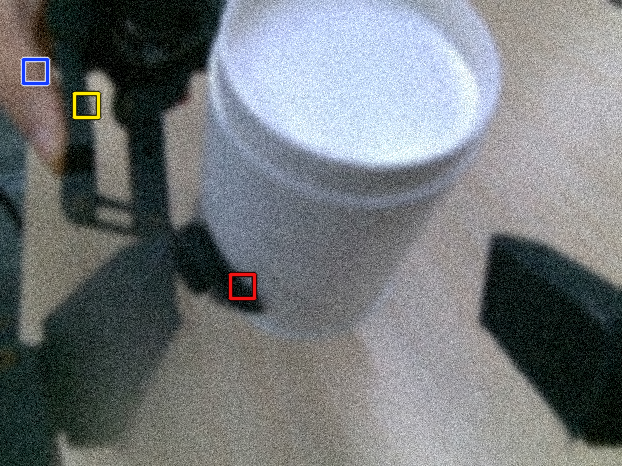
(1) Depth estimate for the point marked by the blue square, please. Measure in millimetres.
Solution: ~132mm
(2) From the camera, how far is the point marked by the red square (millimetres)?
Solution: ~145mm
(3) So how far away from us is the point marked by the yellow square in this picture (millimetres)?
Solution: ~126mm
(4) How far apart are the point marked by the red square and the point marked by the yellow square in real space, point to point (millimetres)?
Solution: ~76mm
